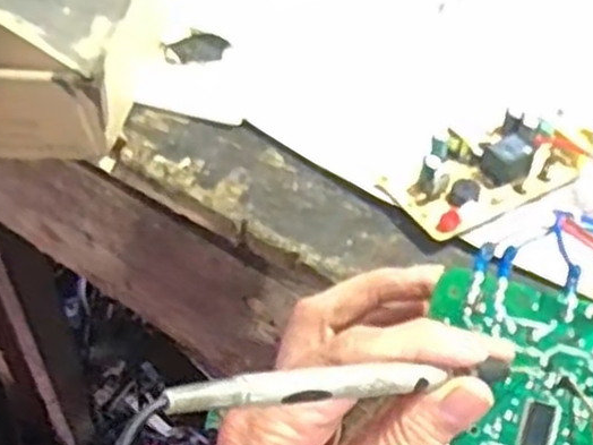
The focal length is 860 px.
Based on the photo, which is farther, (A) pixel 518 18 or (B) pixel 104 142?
(A) pixel 518 18

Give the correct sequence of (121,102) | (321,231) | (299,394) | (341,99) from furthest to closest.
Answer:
1. (341,99)
2. (121,102)
3. (321,231)
4. (299,394)

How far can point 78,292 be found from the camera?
1.082 m

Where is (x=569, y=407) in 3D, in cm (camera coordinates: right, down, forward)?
(9.9, 6.7, 30.7)

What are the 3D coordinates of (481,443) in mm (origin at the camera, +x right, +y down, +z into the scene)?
(67, 80, 307)

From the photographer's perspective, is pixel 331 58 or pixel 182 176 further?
pixel 331 58

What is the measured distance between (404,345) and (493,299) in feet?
0.195

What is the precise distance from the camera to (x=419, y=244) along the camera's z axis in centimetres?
38.1

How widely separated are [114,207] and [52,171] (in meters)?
0.064

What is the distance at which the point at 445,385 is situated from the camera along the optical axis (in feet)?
0.918

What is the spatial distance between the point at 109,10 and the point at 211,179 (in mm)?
95

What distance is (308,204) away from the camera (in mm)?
399

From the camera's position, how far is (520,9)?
0.501m

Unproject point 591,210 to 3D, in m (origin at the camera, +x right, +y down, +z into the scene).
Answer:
(0.137, -0.006, 0.398)

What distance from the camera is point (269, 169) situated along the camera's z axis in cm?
41.6

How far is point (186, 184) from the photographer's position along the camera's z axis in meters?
0.412

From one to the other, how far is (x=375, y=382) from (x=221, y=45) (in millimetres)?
276

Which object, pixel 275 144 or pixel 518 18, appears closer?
pixel 275 144

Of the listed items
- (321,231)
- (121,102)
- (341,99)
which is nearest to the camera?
(321,231)

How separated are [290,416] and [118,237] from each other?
0.964ft

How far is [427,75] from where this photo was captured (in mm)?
483

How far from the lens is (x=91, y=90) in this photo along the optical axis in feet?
1.273

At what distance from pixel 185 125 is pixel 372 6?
142 mm
